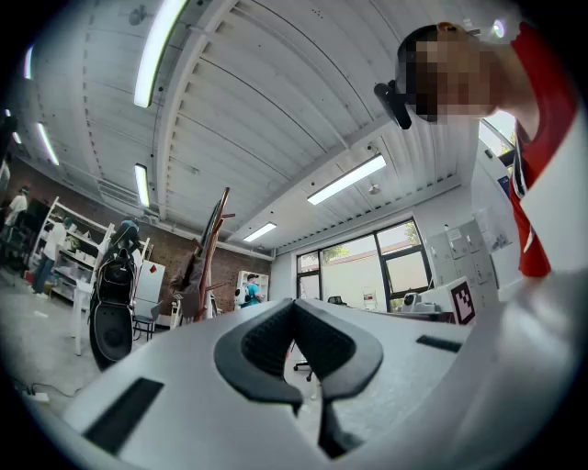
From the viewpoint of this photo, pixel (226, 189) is 0.78 m away.
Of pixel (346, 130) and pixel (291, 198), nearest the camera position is pixel (346, 130).
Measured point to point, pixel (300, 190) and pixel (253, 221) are 1.38 m apart.
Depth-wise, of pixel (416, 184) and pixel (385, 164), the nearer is pixel (385, 164).
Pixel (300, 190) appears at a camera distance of 2.47 m.
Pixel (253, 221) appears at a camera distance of 3.15 m.
